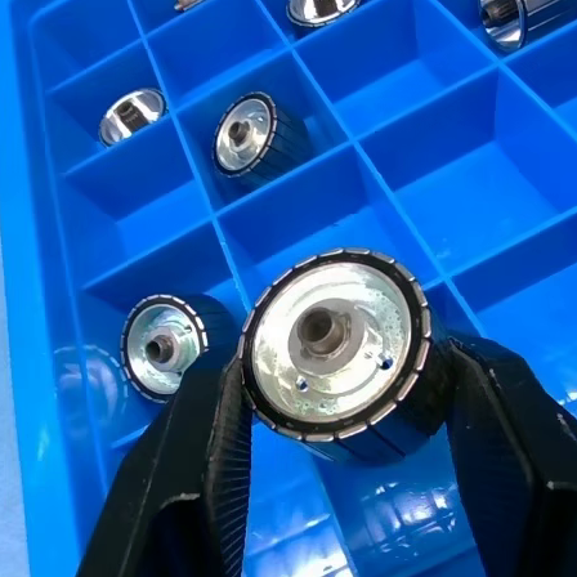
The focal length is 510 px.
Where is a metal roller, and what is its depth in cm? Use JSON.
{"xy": [345, 349], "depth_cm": 9.4}
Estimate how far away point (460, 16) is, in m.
0.19
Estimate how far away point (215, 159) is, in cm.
18.7
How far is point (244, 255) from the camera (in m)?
0.17
